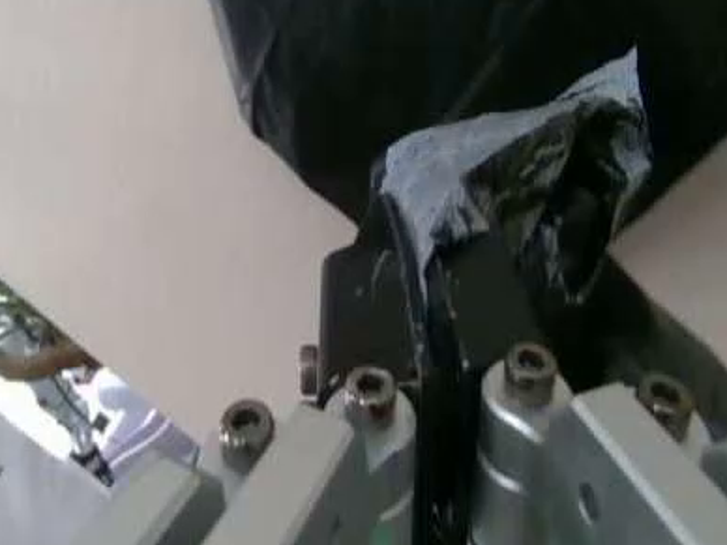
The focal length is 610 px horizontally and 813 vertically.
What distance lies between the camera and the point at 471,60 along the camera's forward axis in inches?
14.12

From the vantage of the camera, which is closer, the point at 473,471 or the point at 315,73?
the point at 473,471

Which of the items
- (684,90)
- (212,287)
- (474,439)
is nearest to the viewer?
(474,439)

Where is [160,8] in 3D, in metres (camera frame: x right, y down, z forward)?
(-0.155, -0.151, 0.445)

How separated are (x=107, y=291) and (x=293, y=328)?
0.211 m

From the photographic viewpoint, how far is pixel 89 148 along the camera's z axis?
53.7 centimetres

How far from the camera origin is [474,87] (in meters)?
0.366

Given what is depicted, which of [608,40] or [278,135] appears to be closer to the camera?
[608,40]

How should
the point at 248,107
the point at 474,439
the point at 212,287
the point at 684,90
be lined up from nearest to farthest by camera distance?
1. the point at 474,439
2. the point at 684,90
3. the point at 248,107
4. the point at 212,287

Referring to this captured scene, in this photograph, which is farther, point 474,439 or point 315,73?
point 315,73

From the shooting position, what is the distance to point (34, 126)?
540mm

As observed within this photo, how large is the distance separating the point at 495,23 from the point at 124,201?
376 millimetres

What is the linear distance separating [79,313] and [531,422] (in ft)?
2.210

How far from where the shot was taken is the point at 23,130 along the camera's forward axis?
0.547 m

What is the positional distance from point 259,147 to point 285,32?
107mm

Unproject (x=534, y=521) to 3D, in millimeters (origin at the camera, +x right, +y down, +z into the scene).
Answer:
(26, 28, 94)

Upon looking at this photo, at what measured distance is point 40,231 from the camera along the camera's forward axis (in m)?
0.614

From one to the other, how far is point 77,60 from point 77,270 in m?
0.202

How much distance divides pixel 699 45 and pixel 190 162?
38.2 cm

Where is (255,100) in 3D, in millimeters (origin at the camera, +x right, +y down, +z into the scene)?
(-79, -95, 434)

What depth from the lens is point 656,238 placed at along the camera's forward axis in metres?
0.430

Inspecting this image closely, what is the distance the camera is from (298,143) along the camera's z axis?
0.438 m

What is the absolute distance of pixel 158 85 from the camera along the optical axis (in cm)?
48.1
